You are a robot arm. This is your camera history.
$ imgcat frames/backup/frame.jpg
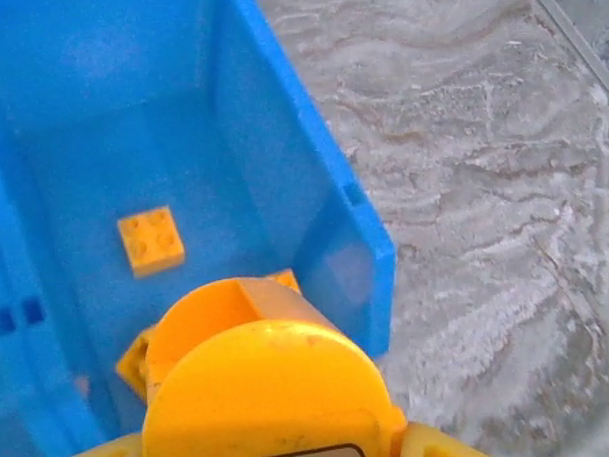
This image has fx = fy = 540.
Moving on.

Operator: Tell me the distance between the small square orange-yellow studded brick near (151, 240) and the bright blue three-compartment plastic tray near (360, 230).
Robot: 137 mm.
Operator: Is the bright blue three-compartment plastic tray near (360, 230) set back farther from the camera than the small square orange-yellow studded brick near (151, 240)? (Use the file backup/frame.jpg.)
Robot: No.
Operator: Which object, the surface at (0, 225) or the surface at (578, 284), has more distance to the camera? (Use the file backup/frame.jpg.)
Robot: The surface at (578, 284).
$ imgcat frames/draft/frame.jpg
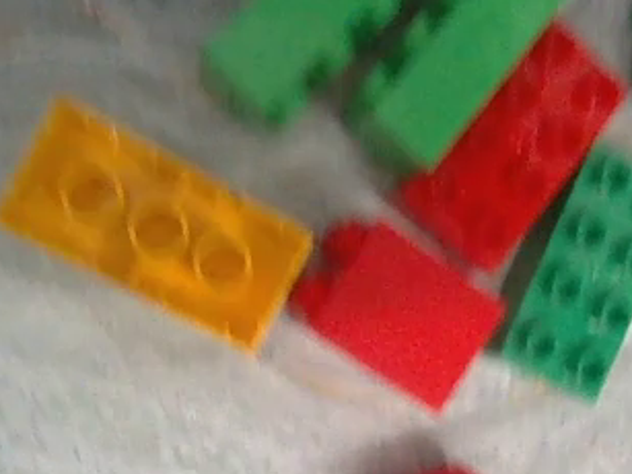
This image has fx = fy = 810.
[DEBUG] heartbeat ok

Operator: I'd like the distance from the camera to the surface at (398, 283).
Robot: 187 mm.
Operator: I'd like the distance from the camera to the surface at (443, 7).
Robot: 198 mm.
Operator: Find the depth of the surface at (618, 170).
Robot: 211 mm.
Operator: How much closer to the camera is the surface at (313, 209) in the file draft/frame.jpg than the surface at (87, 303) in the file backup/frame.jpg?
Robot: 85 mm.
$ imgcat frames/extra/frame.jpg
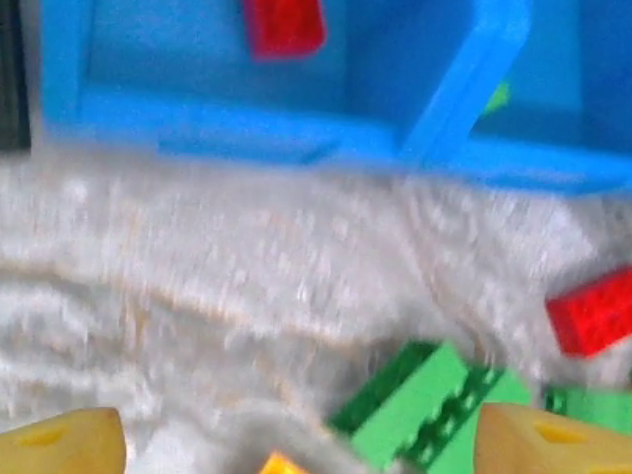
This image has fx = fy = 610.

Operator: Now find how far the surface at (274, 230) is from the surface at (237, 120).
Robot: 72 mm.
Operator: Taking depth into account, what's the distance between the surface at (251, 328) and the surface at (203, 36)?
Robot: 141 mm.
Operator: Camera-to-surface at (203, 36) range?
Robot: 288 mm.
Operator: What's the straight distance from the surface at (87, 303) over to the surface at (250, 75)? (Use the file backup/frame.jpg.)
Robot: 161 mm.
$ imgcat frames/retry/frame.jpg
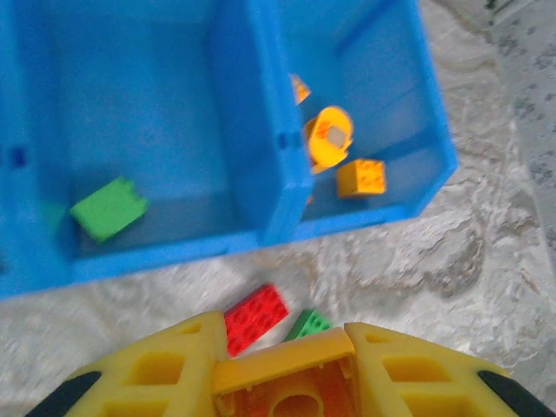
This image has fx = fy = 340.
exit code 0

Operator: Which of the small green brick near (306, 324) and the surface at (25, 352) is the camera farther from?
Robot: The small green brick near (306, 324).
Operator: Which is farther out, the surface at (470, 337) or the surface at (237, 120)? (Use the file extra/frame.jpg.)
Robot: The surface at (470, 337).
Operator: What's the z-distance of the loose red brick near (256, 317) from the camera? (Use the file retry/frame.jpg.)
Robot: 290 mm.
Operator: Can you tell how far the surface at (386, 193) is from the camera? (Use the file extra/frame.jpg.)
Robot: 318 mm.
